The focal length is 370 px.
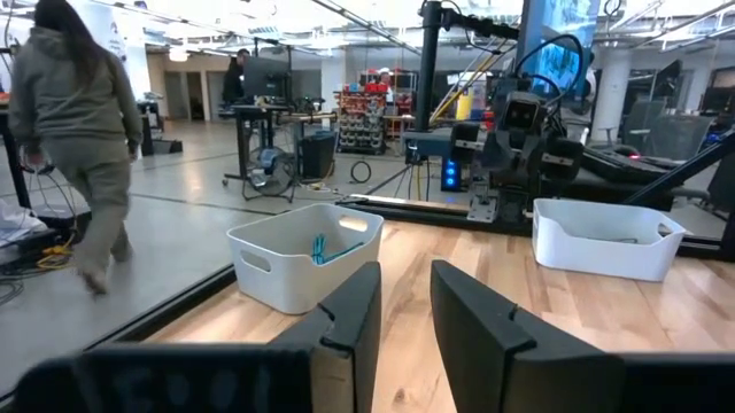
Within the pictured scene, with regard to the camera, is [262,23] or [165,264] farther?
[262,23]

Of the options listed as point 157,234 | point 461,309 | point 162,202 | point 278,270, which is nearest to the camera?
point 461,309

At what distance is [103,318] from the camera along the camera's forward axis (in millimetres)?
1654

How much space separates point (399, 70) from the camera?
414.1cm

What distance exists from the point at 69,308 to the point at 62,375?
2257 millimetres

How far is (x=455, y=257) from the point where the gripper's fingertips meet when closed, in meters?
0.478

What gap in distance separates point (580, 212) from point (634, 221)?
8.0 cm

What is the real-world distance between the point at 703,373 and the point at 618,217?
68.8 centimetres

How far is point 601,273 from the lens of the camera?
520 mm

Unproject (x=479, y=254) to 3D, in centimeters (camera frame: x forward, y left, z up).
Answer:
(58.0, -17.0, -6.9)

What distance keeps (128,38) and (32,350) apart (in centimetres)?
382.0

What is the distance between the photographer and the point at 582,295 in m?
0.473

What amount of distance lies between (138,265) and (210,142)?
9.130ft

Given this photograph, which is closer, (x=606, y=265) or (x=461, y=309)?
(x=461, y=309)

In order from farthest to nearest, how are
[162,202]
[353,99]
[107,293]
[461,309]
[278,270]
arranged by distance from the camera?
[353,99]
[162,202]
[107,293]
[278,270]
[461,309]

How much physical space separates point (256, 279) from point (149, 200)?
3.223 m

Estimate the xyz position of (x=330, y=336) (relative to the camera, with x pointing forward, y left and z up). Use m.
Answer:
(0.062, 0.007, -0.021)

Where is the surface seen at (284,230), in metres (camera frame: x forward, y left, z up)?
(0.551, 0.128, -0.030)

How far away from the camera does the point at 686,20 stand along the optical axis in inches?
135.50

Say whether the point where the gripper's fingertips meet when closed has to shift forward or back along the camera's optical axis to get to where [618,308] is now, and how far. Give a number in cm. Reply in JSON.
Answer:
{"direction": "forward", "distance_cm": 33.6}

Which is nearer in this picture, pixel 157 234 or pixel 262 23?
pixel 157 234

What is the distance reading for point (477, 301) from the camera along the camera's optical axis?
77 millimetres

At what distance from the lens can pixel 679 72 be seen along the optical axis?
3.301 meters

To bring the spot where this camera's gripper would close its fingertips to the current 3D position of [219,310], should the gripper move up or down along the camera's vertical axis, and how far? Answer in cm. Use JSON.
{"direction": "down", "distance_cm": 9.8}

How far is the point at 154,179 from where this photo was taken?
3.556m

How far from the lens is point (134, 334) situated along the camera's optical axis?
0.373 meters

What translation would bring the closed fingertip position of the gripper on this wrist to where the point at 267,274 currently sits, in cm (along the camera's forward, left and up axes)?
(32.4, 13.1, -5.7)
